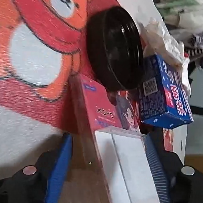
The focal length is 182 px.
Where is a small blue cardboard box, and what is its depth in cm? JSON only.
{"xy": [164, 95], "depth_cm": 20.2}
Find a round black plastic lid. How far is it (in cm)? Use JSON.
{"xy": [114, 48], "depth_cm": 19.8}
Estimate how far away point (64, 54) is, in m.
0.143
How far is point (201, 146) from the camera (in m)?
1.266
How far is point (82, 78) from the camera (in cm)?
14.3
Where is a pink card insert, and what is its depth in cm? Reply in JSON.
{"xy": [102, 105], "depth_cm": 14.9}
